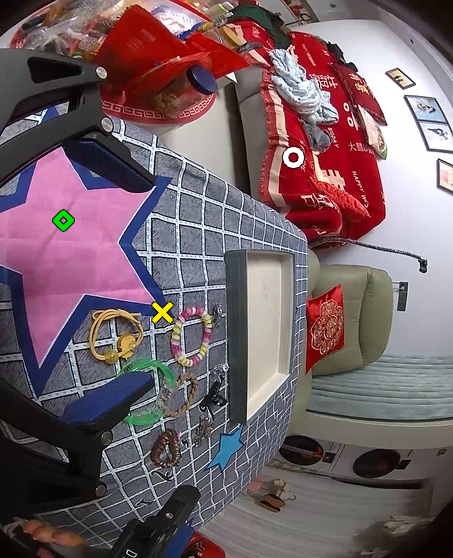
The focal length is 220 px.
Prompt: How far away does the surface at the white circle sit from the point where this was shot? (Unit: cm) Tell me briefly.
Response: 95 cm.

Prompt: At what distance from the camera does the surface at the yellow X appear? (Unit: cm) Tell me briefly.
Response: Approximately 22 cm.

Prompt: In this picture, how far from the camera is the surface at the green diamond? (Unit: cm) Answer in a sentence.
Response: It's about 14 cm away.

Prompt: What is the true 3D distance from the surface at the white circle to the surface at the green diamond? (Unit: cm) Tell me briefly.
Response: Somewhere around 115 cm.

